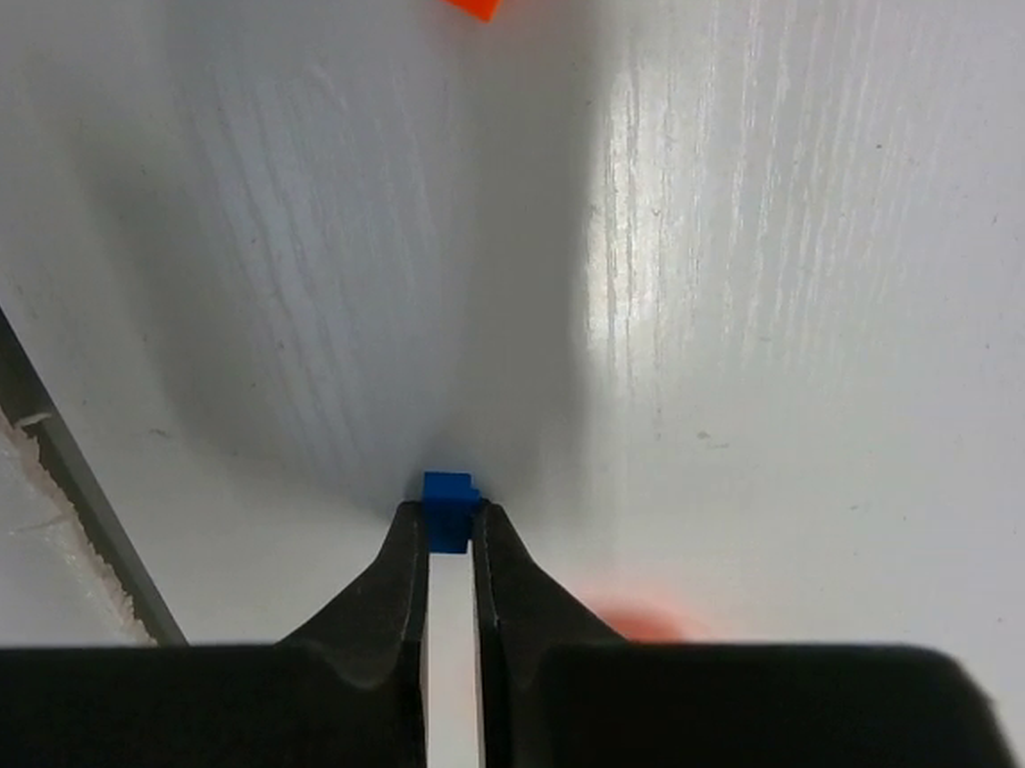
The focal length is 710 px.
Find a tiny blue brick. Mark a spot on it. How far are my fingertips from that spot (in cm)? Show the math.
Where the fingertips would meet: at (453, 516), depth ~ 14.9 cm
Tiny blue brick: at (450, 499), depth ~ 13.9 cm
Ahead = object depth - fingertip depth = 13.9 - 14.9 = -1.0 cm
Right of the fingertips ~ 0.0 cm
Down from the fingertips ~ -0.5 cm
Straight-line distance = sqrt(ahead**2 + right**2 + down**2) = sqrt((-1.0)**2 + 0.0**2 + (-0.5)**2) = 1.1 cm
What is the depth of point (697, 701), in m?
0.032
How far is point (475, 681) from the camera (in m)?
0.181
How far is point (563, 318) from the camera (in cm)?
12.4
